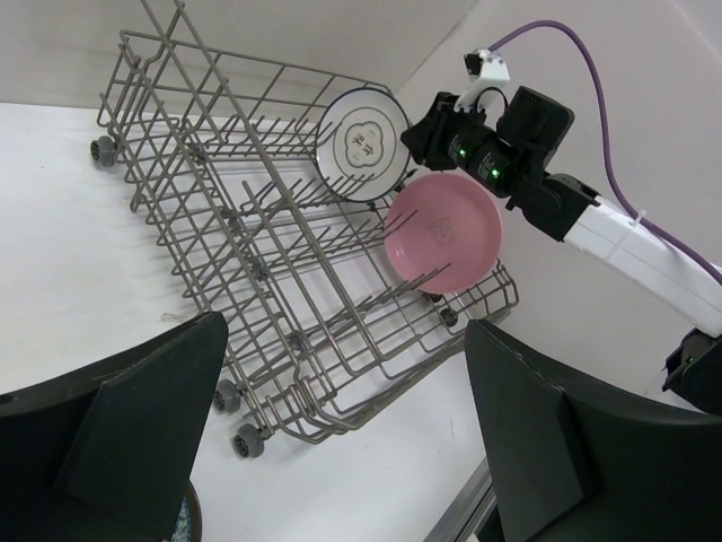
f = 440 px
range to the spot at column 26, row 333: 0.399 meters
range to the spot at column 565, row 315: 0.845 meters
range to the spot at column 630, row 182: 0.736 meters
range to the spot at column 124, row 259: 0.498 meters
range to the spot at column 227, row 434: 0.470 meters
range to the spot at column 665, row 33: 0.669 meters
